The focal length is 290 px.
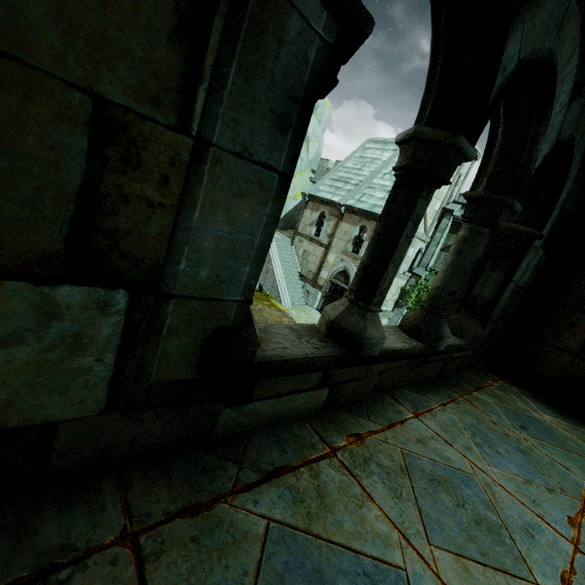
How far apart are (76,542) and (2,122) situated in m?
1.00

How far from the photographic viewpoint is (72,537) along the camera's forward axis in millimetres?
781

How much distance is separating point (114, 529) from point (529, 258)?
11.9 feet

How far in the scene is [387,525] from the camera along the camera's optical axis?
1142 mm

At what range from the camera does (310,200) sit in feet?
73.2

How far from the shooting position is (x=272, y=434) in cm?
138

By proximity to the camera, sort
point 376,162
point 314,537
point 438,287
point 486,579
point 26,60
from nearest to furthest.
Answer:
point 26,60
point 314,537
point 486,579
point 438,287
point 376,162

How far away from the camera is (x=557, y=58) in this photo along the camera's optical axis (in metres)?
1.56

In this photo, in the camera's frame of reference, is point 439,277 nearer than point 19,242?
No

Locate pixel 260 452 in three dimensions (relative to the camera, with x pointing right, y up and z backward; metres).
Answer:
(-0.14, -0.69, -1.26)

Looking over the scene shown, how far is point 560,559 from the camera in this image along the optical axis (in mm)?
1278

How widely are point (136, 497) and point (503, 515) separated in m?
1.64

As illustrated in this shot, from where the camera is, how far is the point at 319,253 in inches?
843

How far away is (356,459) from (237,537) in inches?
27.4

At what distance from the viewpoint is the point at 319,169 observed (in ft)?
95.3

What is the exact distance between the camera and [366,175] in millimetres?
20891

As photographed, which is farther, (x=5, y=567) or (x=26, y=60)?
(x=5, y=567)

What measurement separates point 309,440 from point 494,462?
4.17 feet

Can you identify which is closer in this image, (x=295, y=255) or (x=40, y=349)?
(x=40, y=349)

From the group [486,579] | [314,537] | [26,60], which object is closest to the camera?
[26,60]

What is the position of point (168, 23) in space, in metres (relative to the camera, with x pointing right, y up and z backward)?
(-0.26, 0.56, -0.61)

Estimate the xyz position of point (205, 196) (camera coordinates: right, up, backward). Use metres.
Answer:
(-0.24, 0.26, -0.79)

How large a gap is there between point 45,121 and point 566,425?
4143mm
